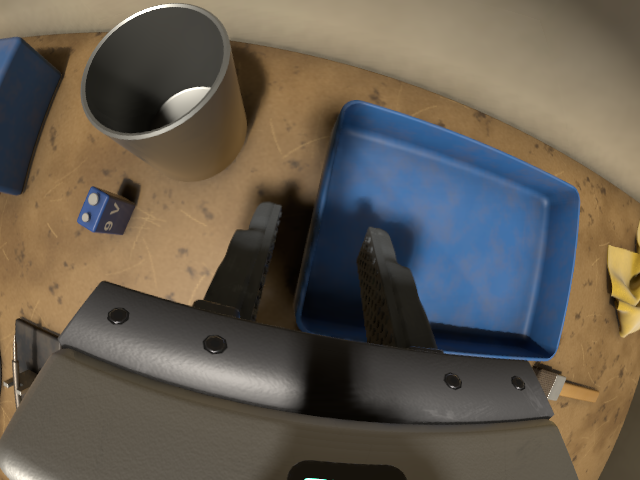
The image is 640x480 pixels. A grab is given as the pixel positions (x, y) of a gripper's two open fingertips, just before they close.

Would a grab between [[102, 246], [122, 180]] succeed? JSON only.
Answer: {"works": false, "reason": "blocked"}

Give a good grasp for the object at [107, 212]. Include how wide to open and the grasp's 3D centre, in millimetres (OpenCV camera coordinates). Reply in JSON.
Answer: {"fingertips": [[98, 177], [128, 252]], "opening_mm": 62, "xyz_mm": [-147, -18, 196]}

